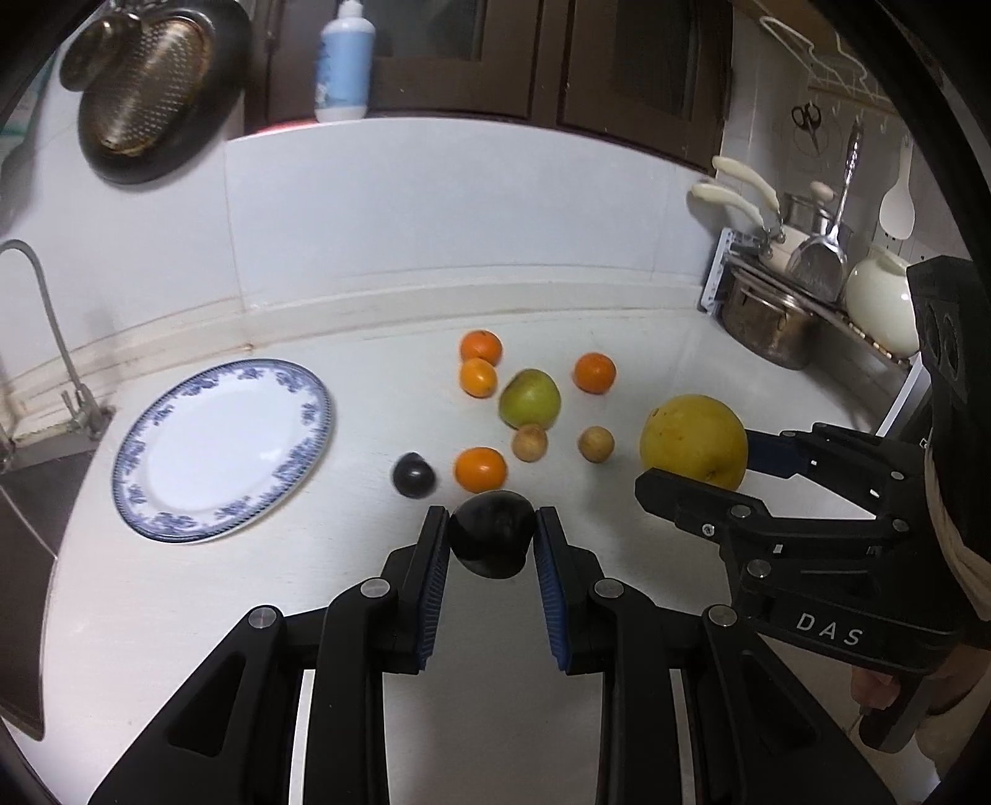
To get to the small dark fruit at (414, 479), must the blue-patterned plate at (235, 437) move right or left in the picture?
(1) left (2) right
(2) right
Suppose the yellow fruit at (693, 437) doesn't move. Would the orange at (480, 468) have to travel farther from the camera or closer to the camera to reach it?
(1) closer (2) farther
(1) closer
In the picture, is the small dark fruit at (414, 479) further left or further right than the yellow fruit at (693, 437)?
(1) left (2) right
(1) left
The orange at (480, 468) is where the blue-patterned plate at (235, 437) has to end up. Which way does it move, left or right?
(1) left (2) right
(2) right
With an aperture of 12 mm, is the gripper wide enough for the small dark fruit at (414, 479)?
(1) Yes (2) No
(2) No
With the yellow fruit at (693, 437) as the destination, does the blue-patterned plate at (235, 437) travel closer to the camera or farther from the camera?
(1) closer (2) farther
(1) closer
Taking the yellow fruit at (693, 437) as the reference, is the small dark fruit at (414, 479) closer or farther from the camera's point of view?
(1) farther (2) closer
(1) farther
